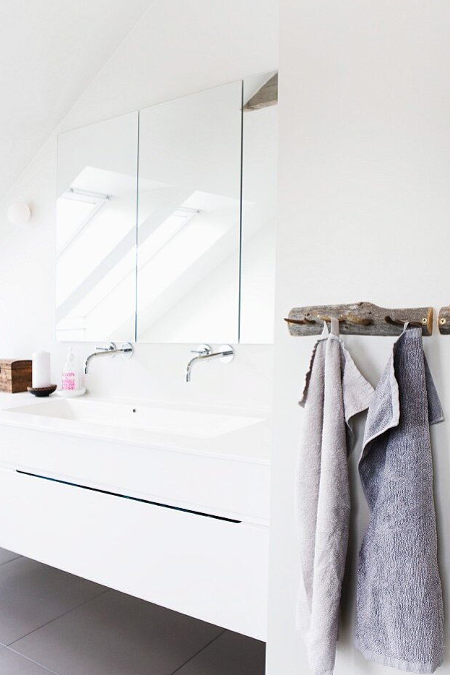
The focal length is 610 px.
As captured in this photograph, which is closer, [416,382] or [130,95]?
[416,382]

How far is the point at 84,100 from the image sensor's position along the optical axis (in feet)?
8.34

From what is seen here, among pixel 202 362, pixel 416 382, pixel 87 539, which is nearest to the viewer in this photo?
pixel 416 382

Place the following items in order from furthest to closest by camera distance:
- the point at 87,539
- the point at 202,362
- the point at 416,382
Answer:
1. the point at 202,362
2. the point at 87,539
3. the point at 416,382

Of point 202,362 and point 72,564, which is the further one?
point 202,362

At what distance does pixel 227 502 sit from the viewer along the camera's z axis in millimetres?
1535

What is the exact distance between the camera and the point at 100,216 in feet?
8.19

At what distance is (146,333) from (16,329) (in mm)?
826

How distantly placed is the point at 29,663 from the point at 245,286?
55.0 inches

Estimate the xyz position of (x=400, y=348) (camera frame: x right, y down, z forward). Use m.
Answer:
(0.35, 0.02, 1.19)

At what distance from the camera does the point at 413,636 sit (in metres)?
1.12

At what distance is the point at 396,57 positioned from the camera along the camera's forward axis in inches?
47.6

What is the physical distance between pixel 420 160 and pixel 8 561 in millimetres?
2489

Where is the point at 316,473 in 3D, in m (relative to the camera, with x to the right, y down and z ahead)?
(0.19, 0.29, 1.28)

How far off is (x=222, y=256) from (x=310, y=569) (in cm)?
117

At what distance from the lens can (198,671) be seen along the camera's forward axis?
1934 millimetres

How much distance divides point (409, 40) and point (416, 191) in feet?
1.00

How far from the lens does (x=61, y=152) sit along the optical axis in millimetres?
2627

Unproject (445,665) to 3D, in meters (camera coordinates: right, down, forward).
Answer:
(0.42, 0.63, 1.18)

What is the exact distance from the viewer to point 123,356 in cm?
246

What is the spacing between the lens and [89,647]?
205cm

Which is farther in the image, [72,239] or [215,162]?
[72,239]

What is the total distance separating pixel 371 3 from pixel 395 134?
0.94 feet
